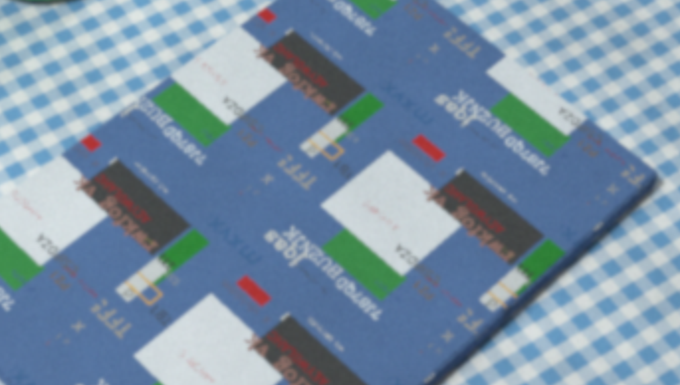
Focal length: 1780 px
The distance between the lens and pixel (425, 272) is 67.2 cm.
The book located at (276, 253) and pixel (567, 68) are 15.7 cm apart.
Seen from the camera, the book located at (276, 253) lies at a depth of 67.3 cm.
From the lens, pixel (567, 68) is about 74.4 cm away.
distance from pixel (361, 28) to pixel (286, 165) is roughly 7.7 cm
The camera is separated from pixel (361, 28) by 73.7 cm.
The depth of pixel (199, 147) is 69.8 cm.
